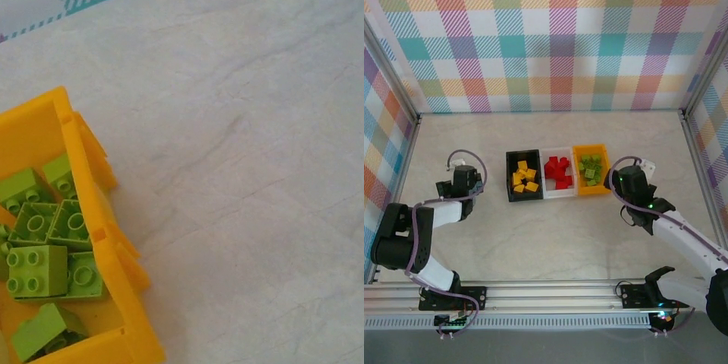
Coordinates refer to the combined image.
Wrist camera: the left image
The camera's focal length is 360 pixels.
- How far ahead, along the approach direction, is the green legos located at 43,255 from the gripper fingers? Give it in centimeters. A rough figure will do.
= 12
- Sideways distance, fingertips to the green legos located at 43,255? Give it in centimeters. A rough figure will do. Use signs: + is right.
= -9
